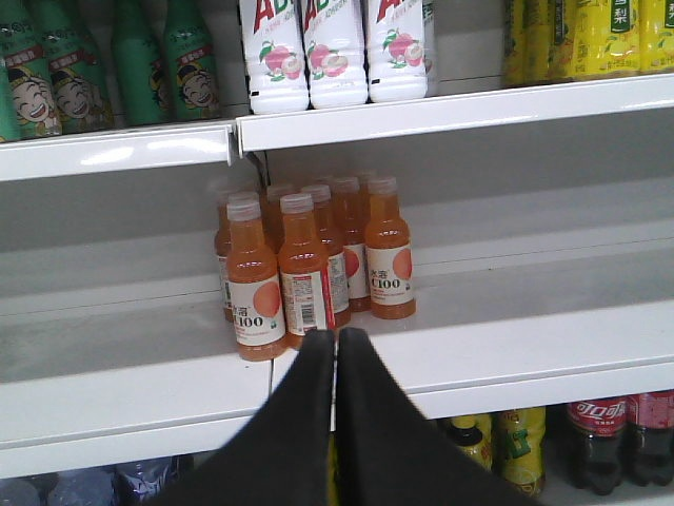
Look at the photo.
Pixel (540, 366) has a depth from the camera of 57.9 cm.
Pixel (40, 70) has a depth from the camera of 56.7 cm.
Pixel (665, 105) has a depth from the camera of 47.9 cm.
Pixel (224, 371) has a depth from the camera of 63.6 cm.
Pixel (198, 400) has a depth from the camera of 57.9 cm.
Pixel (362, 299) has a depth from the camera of 76.0 cm.
